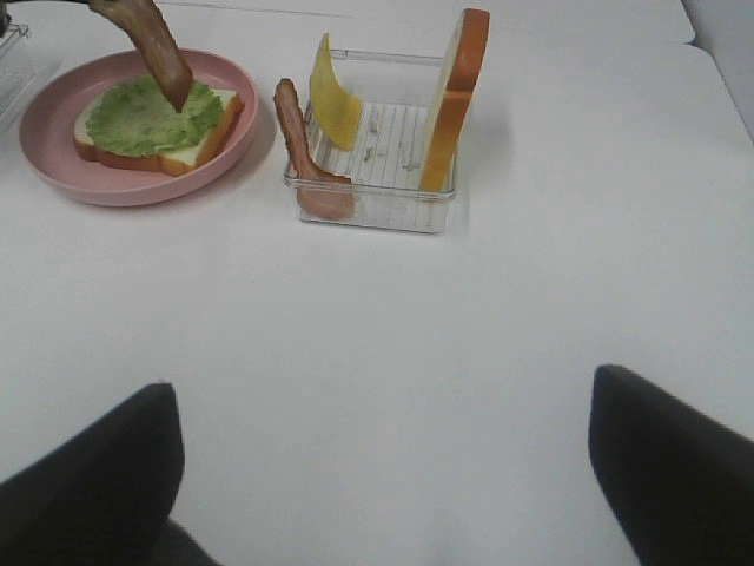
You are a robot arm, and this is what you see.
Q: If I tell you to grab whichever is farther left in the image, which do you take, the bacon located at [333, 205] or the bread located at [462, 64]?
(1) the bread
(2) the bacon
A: (2)
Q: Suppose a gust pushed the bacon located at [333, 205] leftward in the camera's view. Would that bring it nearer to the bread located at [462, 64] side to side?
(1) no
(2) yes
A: (1)
